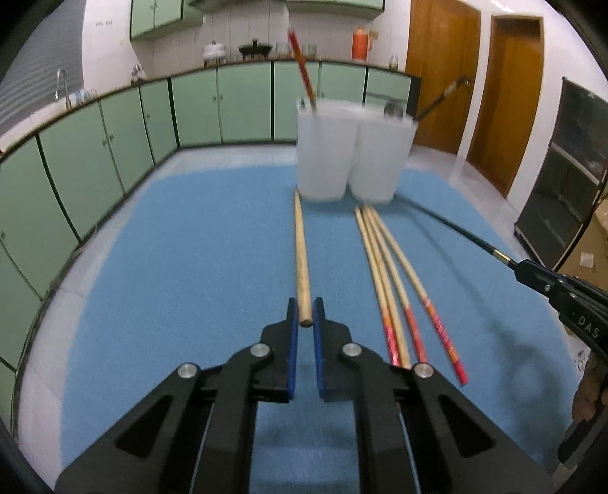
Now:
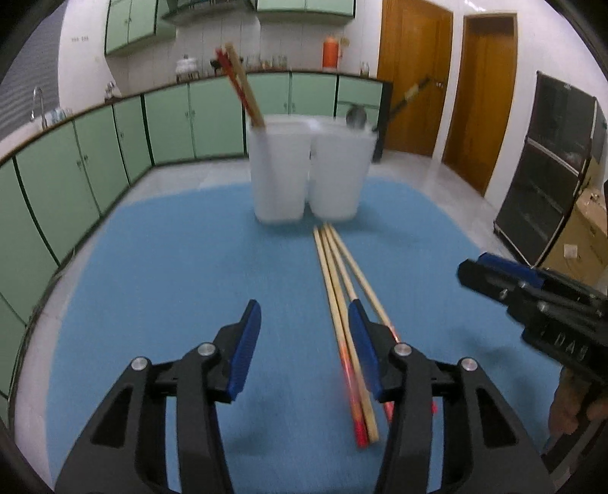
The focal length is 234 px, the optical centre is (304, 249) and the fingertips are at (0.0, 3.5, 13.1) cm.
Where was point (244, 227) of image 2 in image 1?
[281, 204]
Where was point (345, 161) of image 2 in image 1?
[386, 148]
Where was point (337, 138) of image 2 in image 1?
[380, 125]
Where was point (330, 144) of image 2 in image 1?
[374, 130]
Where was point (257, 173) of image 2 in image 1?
[304, 153]
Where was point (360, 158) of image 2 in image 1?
[401, 146]
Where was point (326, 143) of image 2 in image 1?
[370, 129]
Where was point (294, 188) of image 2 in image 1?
[338, 169]
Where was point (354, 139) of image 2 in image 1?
[396, 127]
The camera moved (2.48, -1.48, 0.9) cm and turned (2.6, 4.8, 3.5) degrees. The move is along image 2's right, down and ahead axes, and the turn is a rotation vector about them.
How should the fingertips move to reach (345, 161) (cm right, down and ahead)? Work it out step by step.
Same point in image 1: (386, 148)
Lens distortion: too large to triangulate
Estimated depth ≈ 25.6 cm
Right of the camera ≈ 4.7 cm
Down from the camera ≈ -10.3 cm
Offset = (right, down, depth) - fingertips = (4.7, -10.3, 25.6) - (0.0, 3.5, 13.1) = (4.7, -13.8, 12.5) cm
Is that point where the fingertips would close? no
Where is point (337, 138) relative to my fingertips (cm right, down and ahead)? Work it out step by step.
Same point in image 1: (380, 125)
Lens distortion: too large to triangulate
Estimated depth ≈ 23.4 cm
Right of the camera ≈ 3.5 cm
Down from the camera ≈ -12.2 cm
Offset = (right, down, depth) - fingertips = (3.5, -12.2, 23.4) - (0.0, 3.5, 13.1) = (3.5, -15.7, 10.3) cm
Is that point where the fingertips would close? no
